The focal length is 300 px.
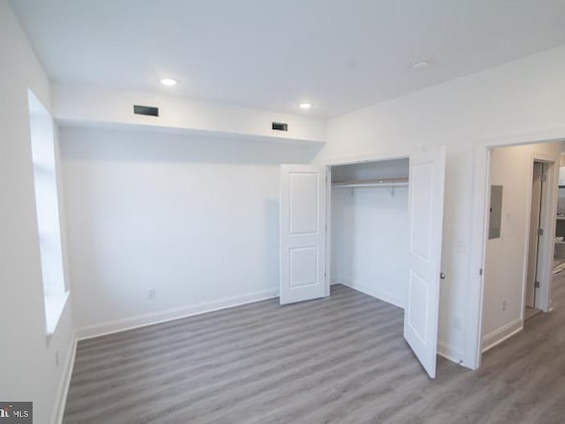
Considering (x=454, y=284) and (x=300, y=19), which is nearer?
(x=300, y=19)

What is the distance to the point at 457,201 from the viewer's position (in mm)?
2912

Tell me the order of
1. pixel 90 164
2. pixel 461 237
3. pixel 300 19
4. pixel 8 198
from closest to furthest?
pixel 8 198, pixel 300 19, pixel 461 237, pixel 90 164

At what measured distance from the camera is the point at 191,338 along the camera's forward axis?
3.43m

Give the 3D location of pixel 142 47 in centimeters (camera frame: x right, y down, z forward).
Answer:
(-105, -124, 224)

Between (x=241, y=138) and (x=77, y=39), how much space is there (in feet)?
7.57

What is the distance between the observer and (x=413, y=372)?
2.78 m

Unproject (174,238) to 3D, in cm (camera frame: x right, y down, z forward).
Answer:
(-142, 35, 393)

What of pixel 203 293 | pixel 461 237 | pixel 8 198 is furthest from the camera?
pixel 203 293

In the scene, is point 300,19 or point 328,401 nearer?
point 300,19

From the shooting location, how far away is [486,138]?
2.66 meters

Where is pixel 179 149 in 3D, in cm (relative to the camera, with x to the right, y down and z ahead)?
(-134, -81, 389)

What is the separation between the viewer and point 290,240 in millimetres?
4453

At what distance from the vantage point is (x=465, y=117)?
9.29 feet

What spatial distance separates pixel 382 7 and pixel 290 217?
2999 mm

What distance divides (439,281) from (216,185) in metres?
2.94

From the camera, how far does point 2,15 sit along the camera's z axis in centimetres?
157

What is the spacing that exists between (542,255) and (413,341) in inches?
96.5

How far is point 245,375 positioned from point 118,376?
3.80ft

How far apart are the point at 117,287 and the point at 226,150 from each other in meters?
2.23

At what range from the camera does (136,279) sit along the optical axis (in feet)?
12.2

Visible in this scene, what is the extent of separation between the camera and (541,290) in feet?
13.5

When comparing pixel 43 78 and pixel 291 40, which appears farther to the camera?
pixel 43 78
